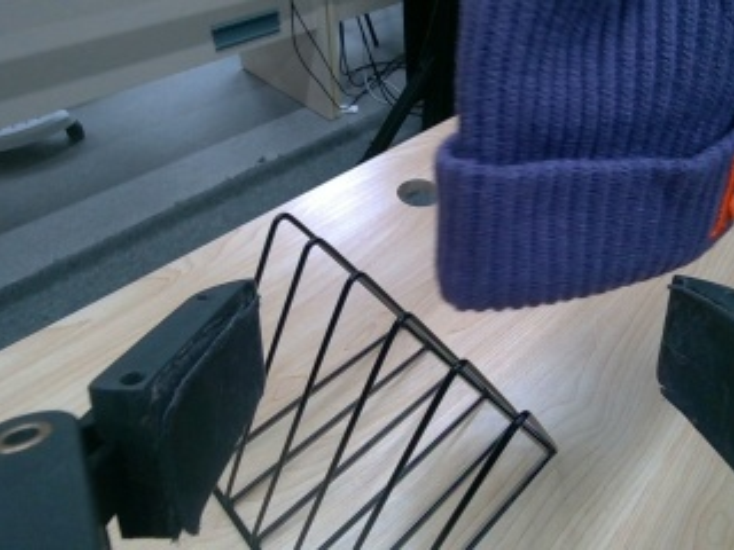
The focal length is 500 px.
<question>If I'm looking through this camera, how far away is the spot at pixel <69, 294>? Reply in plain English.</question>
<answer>The depth is 1.25 m.</answer>
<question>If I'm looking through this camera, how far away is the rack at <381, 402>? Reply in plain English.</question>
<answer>Somewhere near 0.38 m.</answer>
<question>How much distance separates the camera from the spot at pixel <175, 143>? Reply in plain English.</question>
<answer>Somewhere near 1.68 m.</answer>
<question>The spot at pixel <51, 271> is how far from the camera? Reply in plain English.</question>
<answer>Approximately 1.30 m.</answer>
